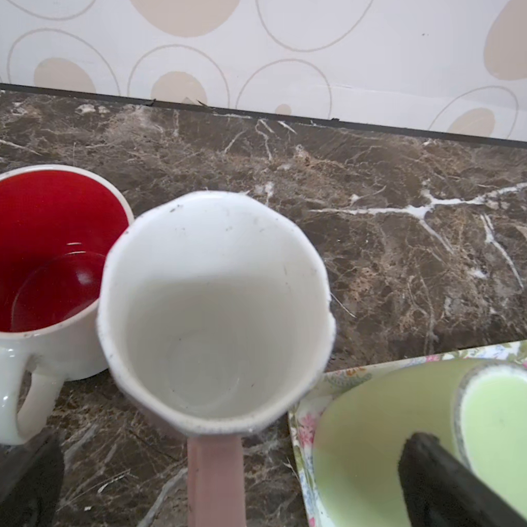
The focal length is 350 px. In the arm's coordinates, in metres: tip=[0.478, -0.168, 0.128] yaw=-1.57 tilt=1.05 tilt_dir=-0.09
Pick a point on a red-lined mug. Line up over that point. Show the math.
Red-lined mug: at (26, 237)
Going straight down, the gripper lands at: (223, 458)
Gap right in the image ≈ -0.105 m
Gap up in the image ≈ 0.103 m
Image right, in the arm's axes = (cos(yaw), sin(yaw)) = (cos(-1.57), sin(-1.57)) = (0.001, -1.000)
Image up, in the arm's axes = (-sin(yaw), cos(yaw)) = (1.000, 0.001)
Move = gap right × image right + gap up × image up = -0.105 × (0.001, -1.000) + 0.103 × (1.000, 0.001) = (0.103, 0.105) m
New position = tip + move = (0.478, -0.168) + (0.103, 0.105) = (0.581, -0.063) m
Distance to move = √(0.103² + 0.105²) = 0.147 m
Lined up already (within 0.02 m)? 0.147 ≥ 0.02, so no
